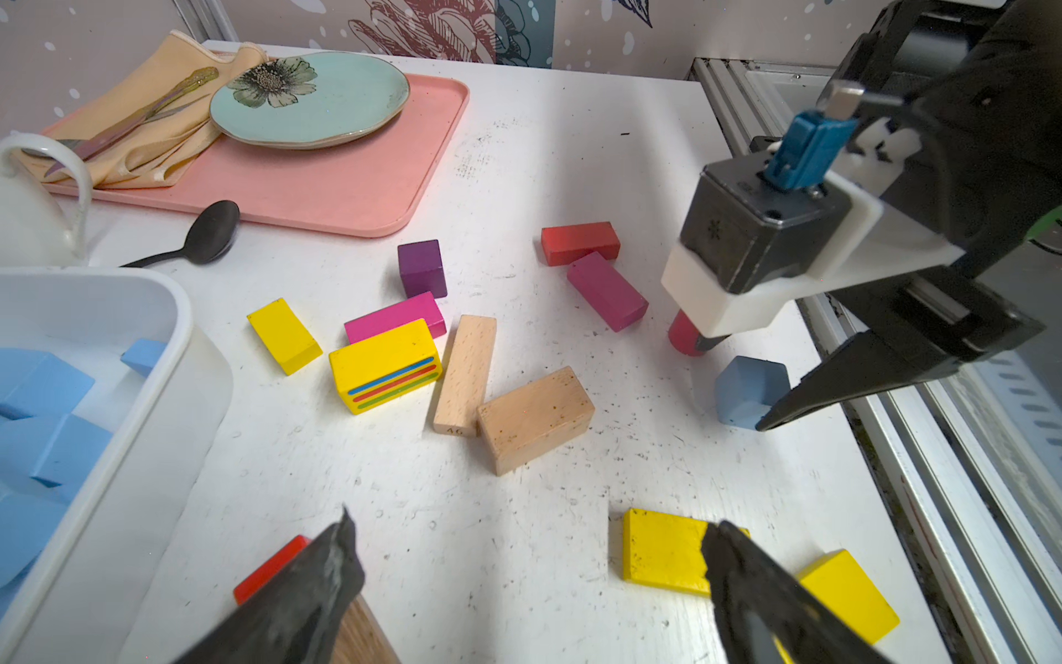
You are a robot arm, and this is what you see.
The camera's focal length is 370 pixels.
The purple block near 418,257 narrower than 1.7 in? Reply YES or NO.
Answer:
YES
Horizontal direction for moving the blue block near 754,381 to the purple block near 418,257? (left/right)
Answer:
left
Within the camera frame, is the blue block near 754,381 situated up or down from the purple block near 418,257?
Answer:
down
